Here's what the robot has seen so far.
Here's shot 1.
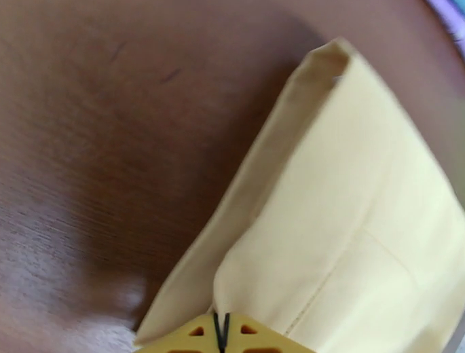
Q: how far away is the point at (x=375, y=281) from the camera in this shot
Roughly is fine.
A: ~15 cm.
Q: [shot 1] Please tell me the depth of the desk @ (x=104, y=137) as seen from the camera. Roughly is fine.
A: ~10 cm.
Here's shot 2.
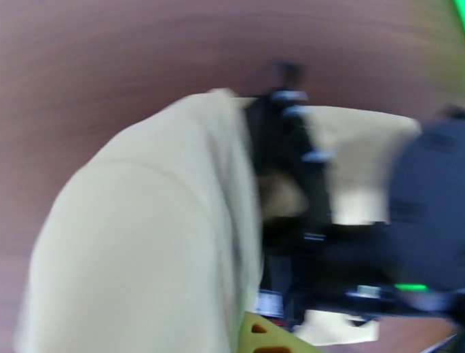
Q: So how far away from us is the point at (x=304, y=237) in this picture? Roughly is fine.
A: ~16 cm.
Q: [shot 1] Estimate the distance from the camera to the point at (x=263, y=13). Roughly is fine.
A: ~12 cm.
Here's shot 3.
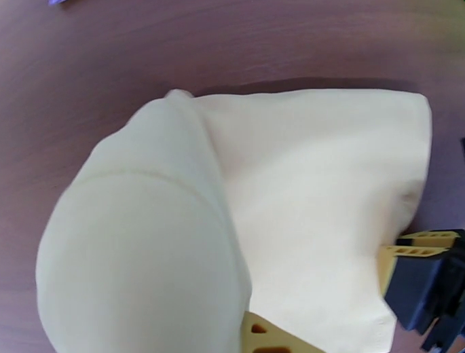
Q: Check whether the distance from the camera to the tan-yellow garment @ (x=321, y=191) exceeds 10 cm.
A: Yes.
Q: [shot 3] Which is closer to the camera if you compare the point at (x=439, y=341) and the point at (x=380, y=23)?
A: The point at (x=439, y=341).
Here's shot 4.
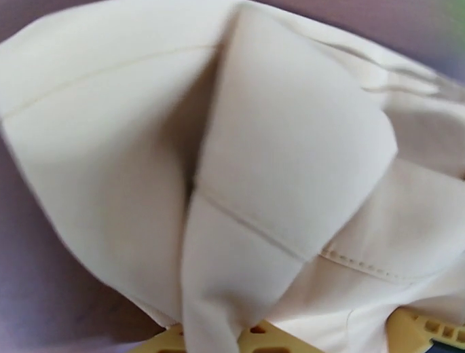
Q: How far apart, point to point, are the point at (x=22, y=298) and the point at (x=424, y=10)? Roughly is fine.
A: ~22 cm.
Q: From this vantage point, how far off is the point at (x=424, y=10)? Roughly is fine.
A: ~10 cm.
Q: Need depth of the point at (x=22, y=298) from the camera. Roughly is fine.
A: ~7 cm.
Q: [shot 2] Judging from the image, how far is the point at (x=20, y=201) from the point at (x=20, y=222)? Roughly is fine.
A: ~2 cm.
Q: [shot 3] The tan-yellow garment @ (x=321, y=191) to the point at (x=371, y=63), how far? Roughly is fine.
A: ~11 cm.
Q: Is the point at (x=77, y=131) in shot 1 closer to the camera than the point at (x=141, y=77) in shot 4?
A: No.
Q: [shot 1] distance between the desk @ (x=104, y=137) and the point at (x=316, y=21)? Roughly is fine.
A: ~12 cm.
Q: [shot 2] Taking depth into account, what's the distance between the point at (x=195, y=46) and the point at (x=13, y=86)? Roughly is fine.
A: ~20 cm.
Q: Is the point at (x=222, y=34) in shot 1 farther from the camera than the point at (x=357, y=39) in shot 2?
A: No.
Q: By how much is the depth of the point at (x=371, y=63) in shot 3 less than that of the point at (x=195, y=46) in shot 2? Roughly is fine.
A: 3 cm.
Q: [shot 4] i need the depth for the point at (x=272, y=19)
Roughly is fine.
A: ~7 cm.
